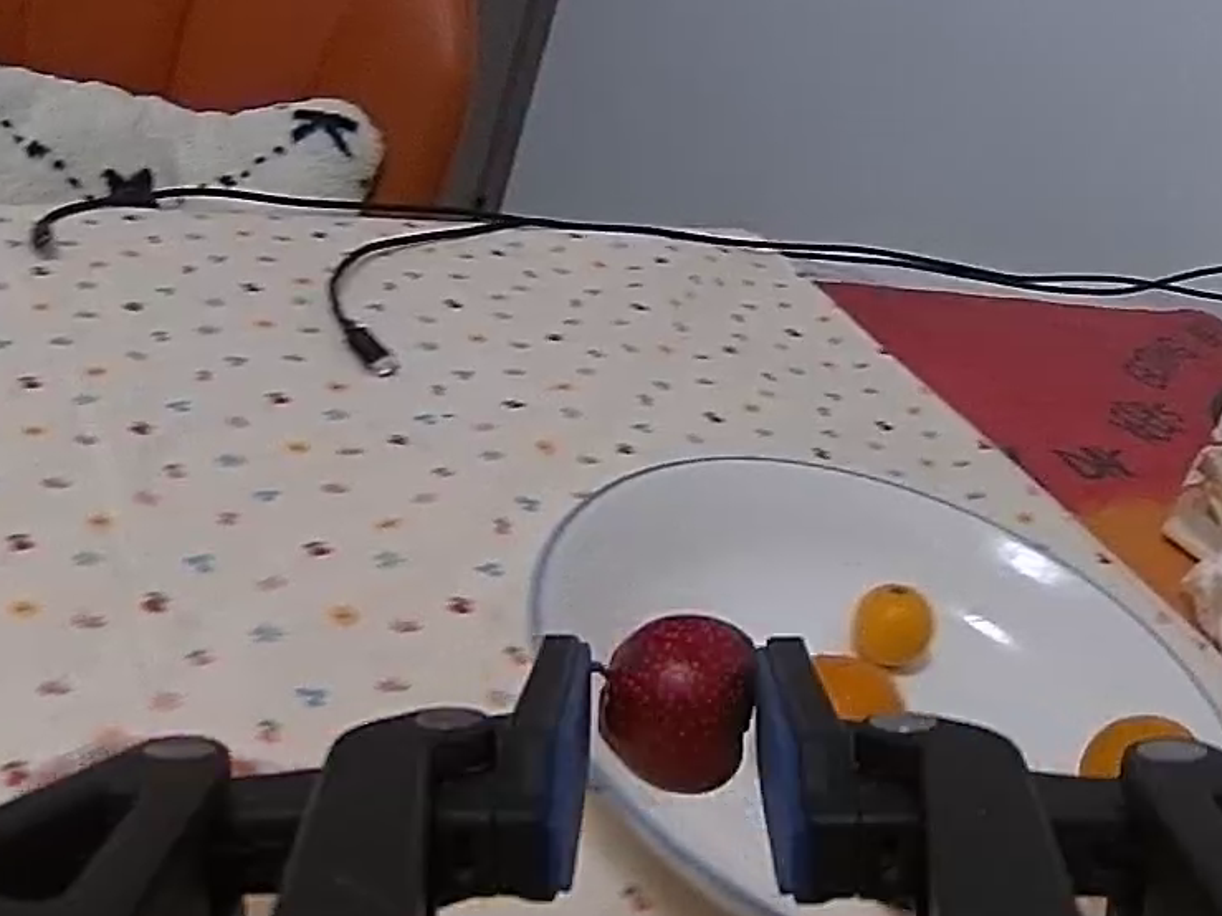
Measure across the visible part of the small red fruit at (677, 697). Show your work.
True span ≈ 2.2 cm
Endpoints: (664, 789), (689, 615)
Apparent span = √((689 - 664)² + (789 - 615)²) = 176 px
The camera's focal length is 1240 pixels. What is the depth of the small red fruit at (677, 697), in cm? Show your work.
Depth = focal length · true span / apparent span = 1240 · 2.2 / 176 = 15.5 cm
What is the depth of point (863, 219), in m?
1.30
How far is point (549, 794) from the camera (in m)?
0.10
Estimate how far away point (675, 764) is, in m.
0.15
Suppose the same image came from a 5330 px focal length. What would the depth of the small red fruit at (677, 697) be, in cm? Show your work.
Depth = focal length · true span / apparent span = 5330 · 2.2 / 176 = 66.6 cm
